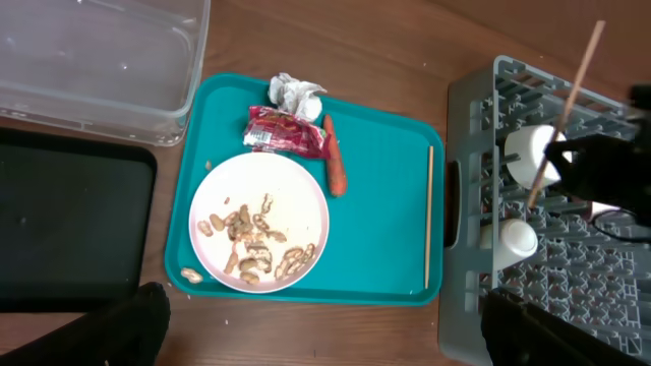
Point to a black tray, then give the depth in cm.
column 61, row 224, 38 cm

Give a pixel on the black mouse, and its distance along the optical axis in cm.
not in the image

